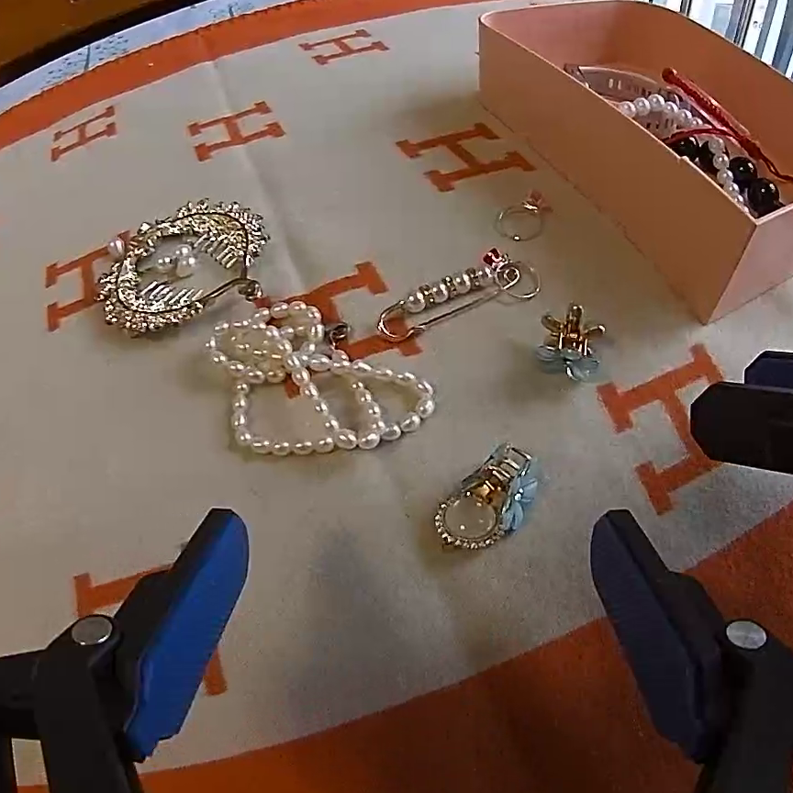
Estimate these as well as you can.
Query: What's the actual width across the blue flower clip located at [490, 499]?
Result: 2 centimeters
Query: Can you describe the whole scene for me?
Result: A cream cloth with orange H shapes and an orange border is laid out with a string of pearls, a sparkly ornate hair accessory, a pearl-studded safety pin, a ring and two small clips with pale blue flowers. At the upper right, an open pink box holds white and black beads, a red cord and a pale strap. Black and blue gripper jaws reach in from the bottom corners, with another dark gripper part at the right edge.
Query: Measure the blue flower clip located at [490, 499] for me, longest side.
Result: 3 centimeters
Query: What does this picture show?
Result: It shows pearl jewellery, hair clips and other small accessories spread on a cream and orange cloth with an H pattern, beside an open pink box and in front of dark gripper jaws.
